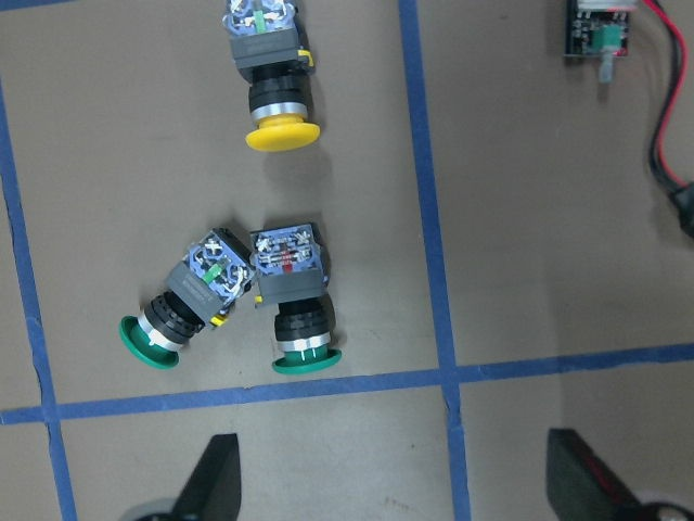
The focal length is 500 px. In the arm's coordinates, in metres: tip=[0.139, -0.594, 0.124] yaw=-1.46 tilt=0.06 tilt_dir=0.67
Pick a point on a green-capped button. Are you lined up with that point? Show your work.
Green-capped button: pixel (183, 300)
Where the gripper would land: (380, 346)
Error right in the image ≈ -0.103 m
Error up in the image ≈ 0.034 m
Image right, in the arm's axes = (cos(yaw), sin(yaw)) = (cos(-1.46), sin(-1.46)) = (0.111, -0.994)
Image up, in the arm's axes = (-sin(yaw), cos(yaw)) = (0.994, 0.111)
Move = error right × image right + error up × image up = -0.103 × (0.111, -0.994) + 0.034 × (0.994, 0.111) = (0.022, 0.106) m
New position = tip + move = (0.139, -0.594) + (0.022, 0.106) = (0.161, -0.488) m
Distance to move = √(0.022² + 0.106²) = 0.108 m
Lined up (within 0.02 m)? 0.108 ≥ 0.02, so no
